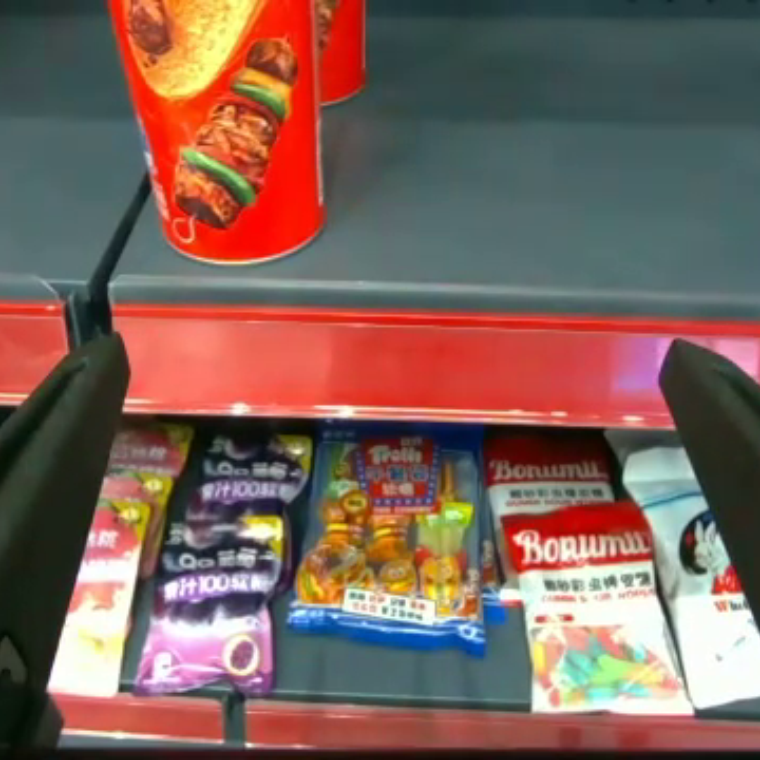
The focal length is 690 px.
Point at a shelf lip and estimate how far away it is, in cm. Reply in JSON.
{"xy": [298, 362], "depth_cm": 24.7}
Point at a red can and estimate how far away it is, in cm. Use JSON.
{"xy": [336, 85], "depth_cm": 34.9}
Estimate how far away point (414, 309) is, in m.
0.25
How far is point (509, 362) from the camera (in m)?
0.24
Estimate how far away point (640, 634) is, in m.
0.56
